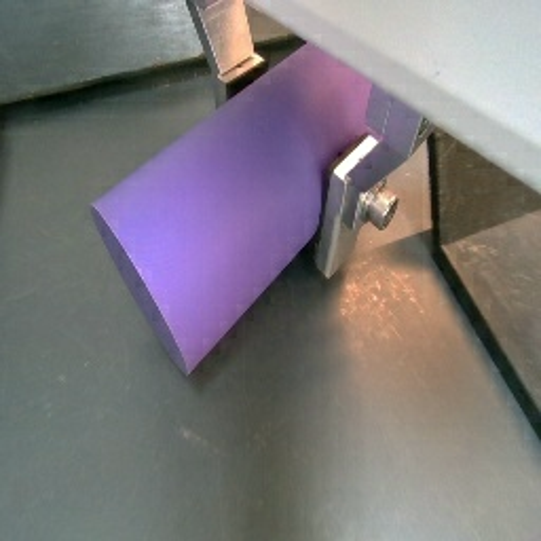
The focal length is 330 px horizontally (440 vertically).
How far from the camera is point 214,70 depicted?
0.473 feet

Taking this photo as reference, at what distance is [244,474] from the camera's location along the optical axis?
11.0cm

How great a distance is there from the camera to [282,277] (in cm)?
14.6

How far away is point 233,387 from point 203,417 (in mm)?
13

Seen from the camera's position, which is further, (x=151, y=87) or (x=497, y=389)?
(x=151, y=87)

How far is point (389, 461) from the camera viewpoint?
0.111 m

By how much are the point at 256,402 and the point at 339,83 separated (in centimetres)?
9.8

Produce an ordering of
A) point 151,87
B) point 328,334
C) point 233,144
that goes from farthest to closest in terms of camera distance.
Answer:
point 151,87 → point 328,334 → point 233,144

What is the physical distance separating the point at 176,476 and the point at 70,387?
49 millimetres

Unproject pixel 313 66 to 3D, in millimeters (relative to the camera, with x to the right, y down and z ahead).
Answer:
(20, -62, 133)

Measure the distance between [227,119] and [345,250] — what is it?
62 millimetres

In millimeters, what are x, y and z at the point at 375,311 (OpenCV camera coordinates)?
(46, 12, 138)

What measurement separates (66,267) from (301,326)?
0.107 meters

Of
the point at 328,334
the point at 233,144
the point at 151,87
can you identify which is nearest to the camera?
the point at 233,144

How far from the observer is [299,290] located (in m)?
0.143

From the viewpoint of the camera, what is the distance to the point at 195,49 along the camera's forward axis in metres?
0.213

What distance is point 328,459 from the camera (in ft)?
0.367

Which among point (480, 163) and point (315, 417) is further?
point (480, 163)

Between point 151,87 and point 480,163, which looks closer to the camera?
point 480,163

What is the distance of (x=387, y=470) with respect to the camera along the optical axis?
4.34 inches

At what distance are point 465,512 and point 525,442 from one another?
3.1 centimetres

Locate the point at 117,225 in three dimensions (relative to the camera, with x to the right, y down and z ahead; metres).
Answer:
(-0.043, -0.011, 0.098)

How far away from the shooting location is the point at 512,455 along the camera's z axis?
0.112m
